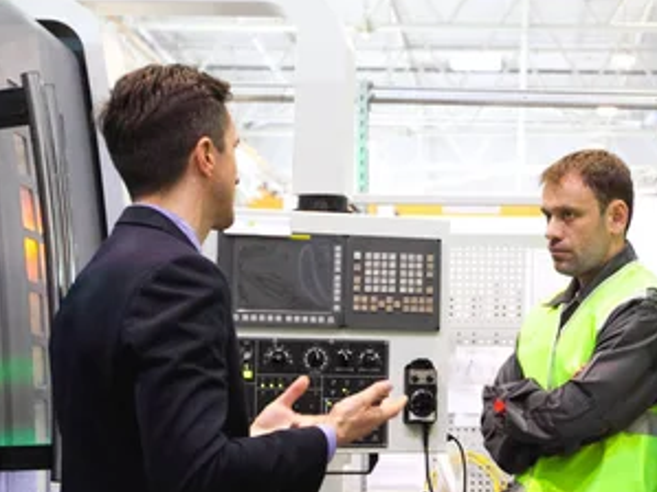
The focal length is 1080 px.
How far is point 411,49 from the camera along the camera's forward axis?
35.9 feet

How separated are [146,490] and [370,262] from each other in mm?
1469

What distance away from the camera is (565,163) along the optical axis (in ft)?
7.82

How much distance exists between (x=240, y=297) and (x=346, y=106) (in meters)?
0.61

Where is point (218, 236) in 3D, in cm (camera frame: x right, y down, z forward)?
(-28, -2, 285)

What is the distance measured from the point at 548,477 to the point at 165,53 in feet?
29.9

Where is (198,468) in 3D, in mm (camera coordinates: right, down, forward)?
(-160, 277, 1350)

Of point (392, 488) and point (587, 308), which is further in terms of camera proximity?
point (392, 488)

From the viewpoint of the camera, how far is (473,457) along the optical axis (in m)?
3.31

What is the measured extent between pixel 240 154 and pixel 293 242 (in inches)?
305

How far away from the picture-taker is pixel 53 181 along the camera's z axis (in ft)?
5.73

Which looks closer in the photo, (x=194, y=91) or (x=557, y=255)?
(x=194, y=91)

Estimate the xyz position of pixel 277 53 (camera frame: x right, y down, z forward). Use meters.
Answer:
(-0.51, -1.99, 11.48)

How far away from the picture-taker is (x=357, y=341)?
110 inches

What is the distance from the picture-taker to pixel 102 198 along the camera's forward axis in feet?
7.91

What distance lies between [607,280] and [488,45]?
29.4ft

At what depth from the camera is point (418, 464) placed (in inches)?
132

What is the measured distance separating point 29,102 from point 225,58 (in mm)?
10071

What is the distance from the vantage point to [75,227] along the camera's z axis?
2.29 m

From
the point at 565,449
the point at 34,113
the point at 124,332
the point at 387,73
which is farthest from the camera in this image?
the point at 387,73

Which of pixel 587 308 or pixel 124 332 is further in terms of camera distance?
pixel 587 308

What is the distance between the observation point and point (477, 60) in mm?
10998

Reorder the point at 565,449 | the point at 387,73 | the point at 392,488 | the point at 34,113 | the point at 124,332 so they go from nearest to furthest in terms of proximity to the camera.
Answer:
the point at 124,332 < the point at 34,113 < the point at 565,449 < the point at 392,488 < the point at 387,73
